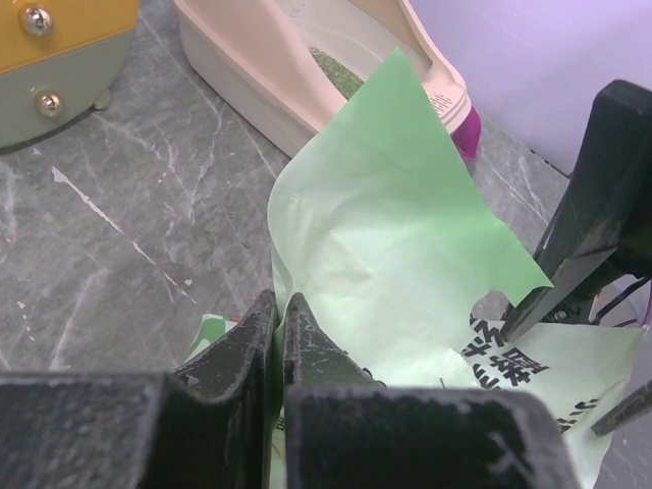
- Which is the more distant of pixel (x=395, y=131) and pixel (x=592, y=91)?
- Pixel (x=592, y=91)
- Any idea how far pixel (x=592, y=91) is from pixel (x=35, y=228), in centimeters?
- 79 centimeters
- which one closer to camera, pixel (x=35, y=228) or pixel (x=401, y=223)?
- Pixel (x=401, y=223)
- How far away from the viewer does pixel (x=378, y=86) sit, in centimeters?
- 13 centimeters
